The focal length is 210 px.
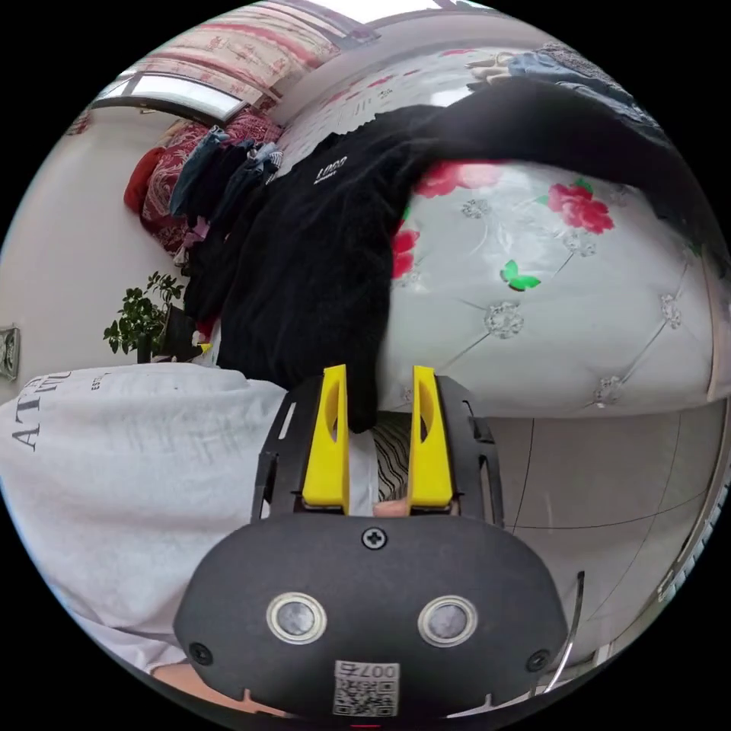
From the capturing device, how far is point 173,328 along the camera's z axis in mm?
841

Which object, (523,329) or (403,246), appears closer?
(523,329)

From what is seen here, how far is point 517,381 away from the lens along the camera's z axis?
185 mm

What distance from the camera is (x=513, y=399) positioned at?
0.632 ft

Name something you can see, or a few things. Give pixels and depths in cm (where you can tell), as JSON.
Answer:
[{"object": "bed", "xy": [548, 328], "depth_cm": 16.1}, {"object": "white shirt", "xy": [137, 457]}, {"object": "plant", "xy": [141, 316]}]

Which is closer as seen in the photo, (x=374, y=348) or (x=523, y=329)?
(x=523, y=329)

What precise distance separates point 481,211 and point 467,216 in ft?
0.069

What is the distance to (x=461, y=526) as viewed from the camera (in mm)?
45

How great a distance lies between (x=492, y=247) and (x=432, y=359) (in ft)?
0.509

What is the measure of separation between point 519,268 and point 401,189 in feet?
0.764

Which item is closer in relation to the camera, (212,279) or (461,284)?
(461,284)

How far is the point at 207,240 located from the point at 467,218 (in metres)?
1.063

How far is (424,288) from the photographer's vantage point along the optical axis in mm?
251

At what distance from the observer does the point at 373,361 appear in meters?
0.273

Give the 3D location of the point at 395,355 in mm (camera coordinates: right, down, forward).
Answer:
(40, -21, 266)

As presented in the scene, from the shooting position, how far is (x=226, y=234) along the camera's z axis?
2.447 ft

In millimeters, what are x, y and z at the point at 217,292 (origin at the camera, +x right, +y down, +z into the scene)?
(-590, -318, 712)

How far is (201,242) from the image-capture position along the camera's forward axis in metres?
0.738
